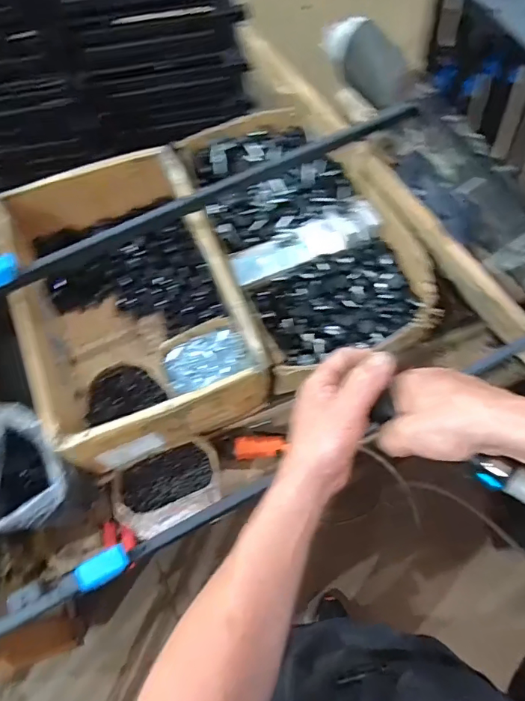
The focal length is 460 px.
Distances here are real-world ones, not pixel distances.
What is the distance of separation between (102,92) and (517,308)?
1.435 m

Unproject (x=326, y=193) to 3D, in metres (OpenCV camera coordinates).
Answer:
(0.134, -0.327, 0.988)

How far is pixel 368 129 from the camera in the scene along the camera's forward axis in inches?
37.40

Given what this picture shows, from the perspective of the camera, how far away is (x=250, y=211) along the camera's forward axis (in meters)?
0.977

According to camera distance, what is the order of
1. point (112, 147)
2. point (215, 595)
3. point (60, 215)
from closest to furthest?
point (215, 595)
point (60, 215)
point (112, 147)

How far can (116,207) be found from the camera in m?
0.985

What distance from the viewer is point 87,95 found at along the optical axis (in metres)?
1.531

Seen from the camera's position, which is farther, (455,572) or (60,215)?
(455,572)

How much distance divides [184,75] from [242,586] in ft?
5.506

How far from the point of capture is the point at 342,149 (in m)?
0.949

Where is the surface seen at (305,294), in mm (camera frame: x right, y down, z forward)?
(81, -103, 877)

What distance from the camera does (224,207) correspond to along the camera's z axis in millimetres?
957

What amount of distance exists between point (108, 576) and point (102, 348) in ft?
1.678

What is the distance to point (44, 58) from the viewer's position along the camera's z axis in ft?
4.809

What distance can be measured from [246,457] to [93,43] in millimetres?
1356

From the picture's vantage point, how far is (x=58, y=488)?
710 millimetres

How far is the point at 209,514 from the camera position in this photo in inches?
22.75

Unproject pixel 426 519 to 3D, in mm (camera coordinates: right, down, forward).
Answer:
(478, 494, 1322)

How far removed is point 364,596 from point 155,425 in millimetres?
921

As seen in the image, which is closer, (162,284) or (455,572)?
(162,284)

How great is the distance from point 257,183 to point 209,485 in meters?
0.617

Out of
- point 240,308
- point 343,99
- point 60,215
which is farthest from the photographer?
point 343,99

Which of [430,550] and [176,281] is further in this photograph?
[430,550]
